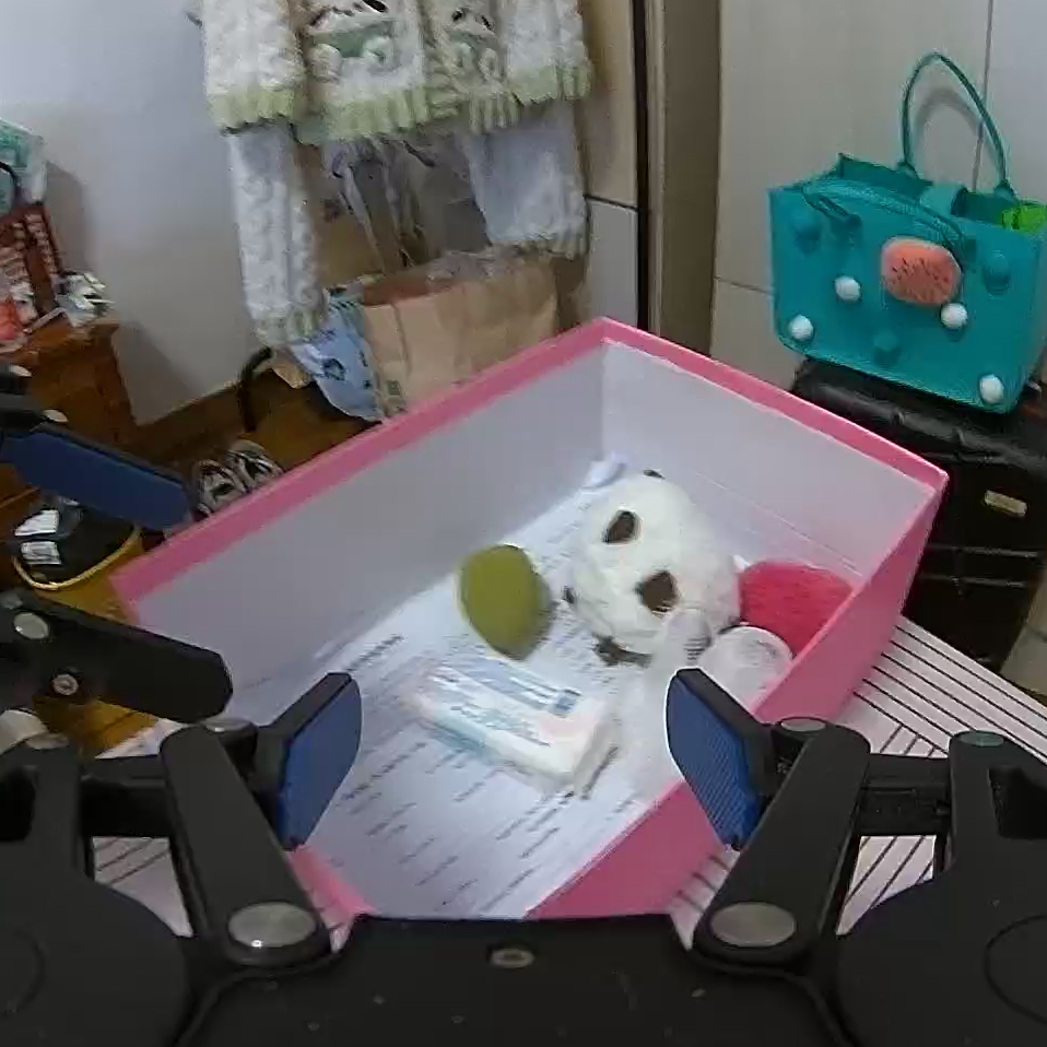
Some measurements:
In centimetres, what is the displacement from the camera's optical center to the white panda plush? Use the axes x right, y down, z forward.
(6.2, 2.2, 35.4)
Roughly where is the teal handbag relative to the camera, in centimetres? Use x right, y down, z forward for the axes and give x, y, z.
(40.0, -22.4, 71.8)
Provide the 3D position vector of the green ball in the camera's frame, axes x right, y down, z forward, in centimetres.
(-0.1, 4.5, 39.1)
